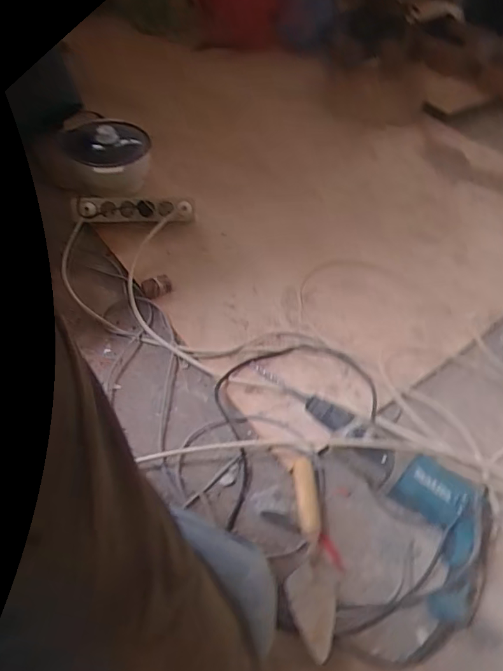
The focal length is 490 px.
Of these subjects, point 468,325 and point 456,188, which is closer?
point 468,325

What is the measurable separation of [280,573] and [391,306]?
0.596 meters

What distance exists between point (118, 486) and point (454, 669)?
0.623 meters

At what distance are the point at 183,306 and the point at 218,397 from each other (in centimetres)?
23.4

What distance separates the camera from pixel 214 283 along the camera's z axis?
1.066 m

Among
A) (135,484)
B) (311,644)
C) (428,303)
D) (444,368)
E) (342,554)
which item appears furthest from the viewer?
(428,303)

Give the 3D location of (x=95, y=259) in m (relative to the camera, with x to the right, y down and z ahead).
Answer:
(-0.349, -0.171, 1.102)

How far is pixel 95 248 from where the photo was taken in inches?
43.93

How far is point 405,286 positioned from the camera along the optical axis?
3.605ft

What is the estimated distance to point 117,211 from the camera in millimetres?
1118

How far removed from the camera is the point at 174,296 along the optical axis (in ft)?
3.356

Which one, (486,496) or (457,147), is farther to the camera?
(457,147)

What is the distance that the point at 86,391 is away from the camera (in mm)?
292

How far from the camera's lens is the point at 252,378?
91.5cm

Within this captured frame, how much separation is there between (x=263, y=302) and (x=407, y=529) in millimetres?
511

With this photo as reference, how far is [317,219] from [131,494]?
1068 millimetres

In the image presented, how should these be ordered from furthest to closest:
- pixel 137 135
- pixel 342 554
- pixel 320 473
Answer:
pixel 137 135, pixel 320 473, pixel 342 554

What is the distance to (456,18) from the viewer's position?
1912mm

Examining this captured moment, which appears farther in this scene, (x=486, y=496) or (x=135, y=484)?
(x=486, y=496)

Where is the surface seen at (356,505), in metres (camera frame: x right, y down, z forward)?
(0.172, 0.279, 0.806)

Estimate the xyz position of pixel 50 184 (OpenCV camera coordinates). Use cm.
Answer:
(-54.0, -40.7, 132.2)

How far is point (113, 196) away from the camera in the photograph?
1.139m

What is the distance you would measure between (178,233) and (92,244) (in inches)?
7.71
